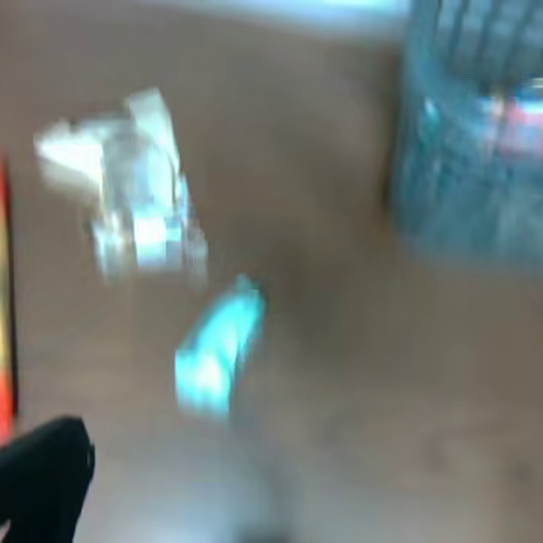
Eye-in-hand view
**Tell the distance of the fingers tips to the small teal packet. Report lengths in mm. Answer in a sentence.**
The gap between the jaw tips and the small teal packet is about 414 mm.

